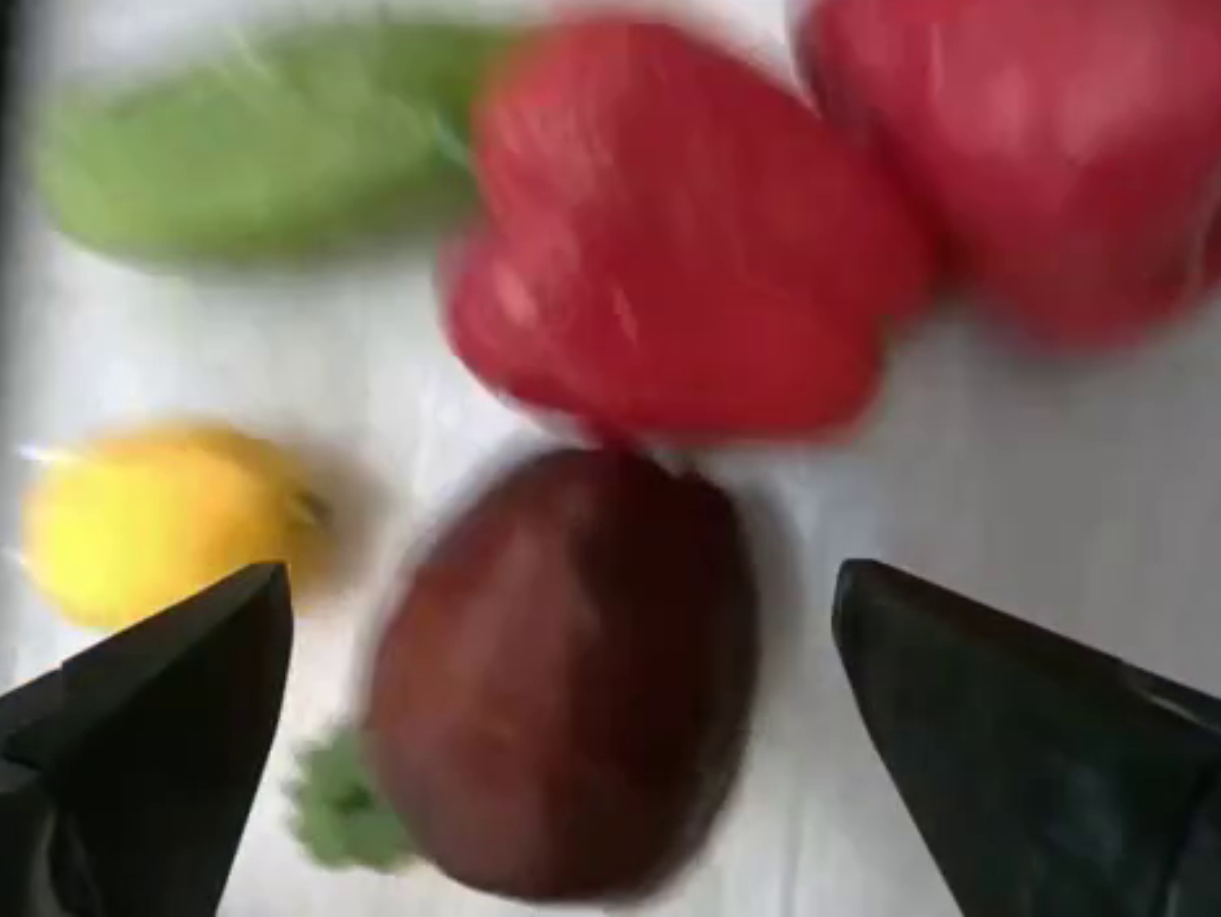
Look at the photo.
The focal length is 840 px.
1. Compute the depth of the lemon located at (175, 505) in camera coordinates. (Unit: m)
The camera is 0.170 m from the lemon located at (175, 505).
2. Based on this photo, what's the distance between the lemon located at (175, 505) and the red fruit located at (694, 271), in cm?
About 11.1 cm apart.
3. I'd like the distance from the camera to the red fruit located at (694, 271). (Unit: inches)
4.8 in from the camera.
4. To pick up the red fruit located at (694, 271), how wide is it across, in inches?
I'd say 2.7 in.
